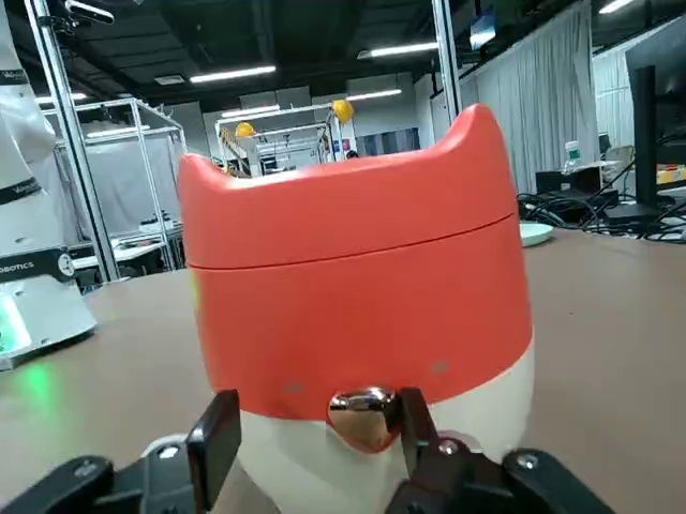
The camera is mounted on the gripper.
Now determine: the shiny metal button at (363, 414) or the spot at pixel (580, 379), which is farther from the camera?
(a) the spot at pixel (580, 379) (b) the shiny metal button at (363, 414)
(a)
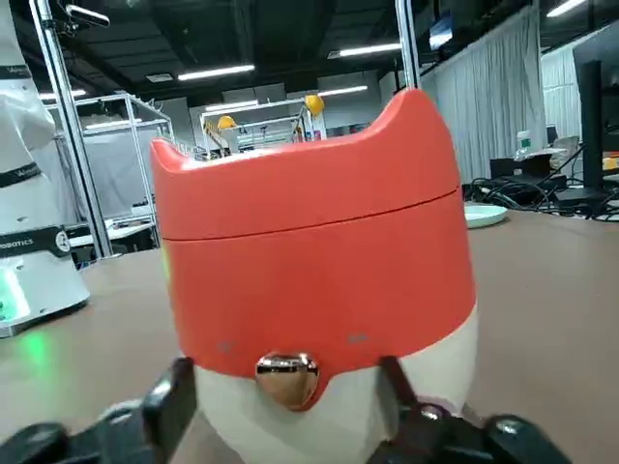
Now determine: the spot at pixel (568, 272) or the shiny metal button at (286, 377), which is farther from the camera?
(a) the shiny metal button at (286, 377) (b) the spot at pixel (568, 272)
(b)
